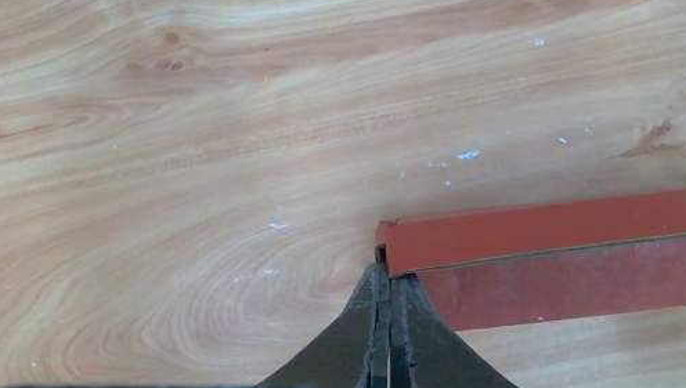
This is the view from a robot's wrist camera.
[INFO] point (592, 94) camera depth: 23 centimetres
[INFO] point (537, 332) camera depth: 23 centimetres
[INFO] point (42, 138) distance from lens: 24 centimetres
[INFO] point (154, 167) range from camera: 24 centimetres
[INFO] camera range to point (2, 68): 25 centimetres
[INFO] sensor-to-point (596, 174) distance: 23 centimetres
